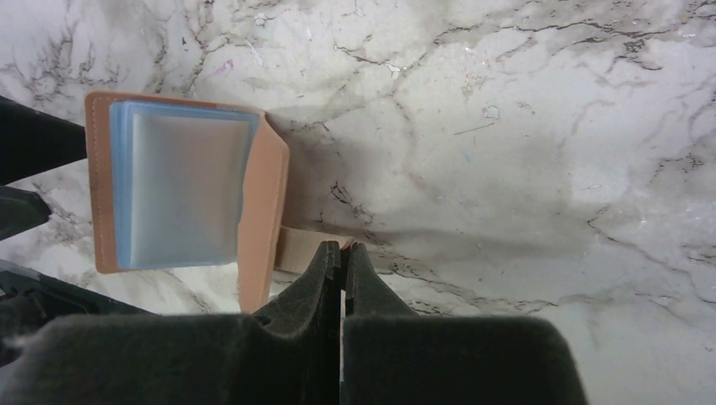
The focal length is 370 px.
what's the real distance the spot at (632,208) to the spot at (680,188)
(in cm) Digits only.
Answer: 1.6
Please report the distance between the lens and the spot at (578,222). (in cm) Digits only.
Answer: 14.9
Give the depth of the spot at (680,188) relative to the camera. (in cm) Digits only.
Answer: 13.2
How far off is the spot at (472,381) from whoever took this picture (cm)? Digits only.
Answer: 3.0
Judge whether the spot at (406,106) lies more than 30 cm away from the camera.
Answer: no
Determine whether the spot at (620,229) is located at a distance greater than 30 cm from the camera.
Answer: no
Depth of the spot at (632,208) from the viewer (cm)? Digits only.
Answer: 14.0
